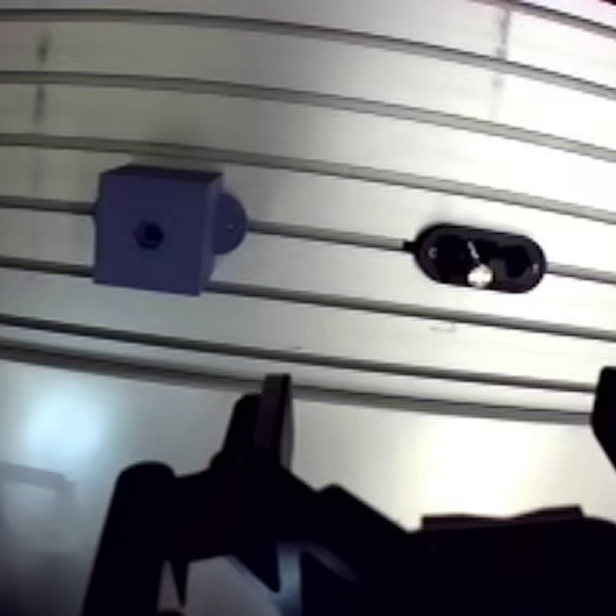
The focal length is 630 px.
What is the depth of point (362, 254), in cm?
47.7
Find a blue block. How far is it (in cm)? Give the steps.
Position in the image: (169, 218)
Edges: (164, 290), (175, 171)
Size in the image = sqrt((175 - 164)^2 + (290 - 171)^2) = 120 px
Actual size ≈ 7.8 cm
Depth = focal length * actual size / size in the image = 630 * 7.8 / 120 = 41.0 cm
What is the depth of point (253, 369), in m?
0.503
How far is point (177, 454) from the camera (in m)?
0.510
